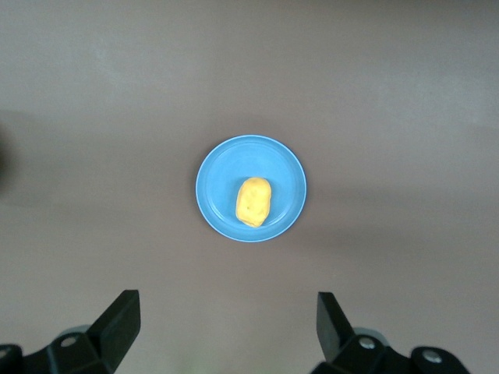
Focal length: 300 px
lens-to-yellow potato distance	520 mm.
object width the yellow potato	58 mm.
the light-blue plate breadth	199 mm.
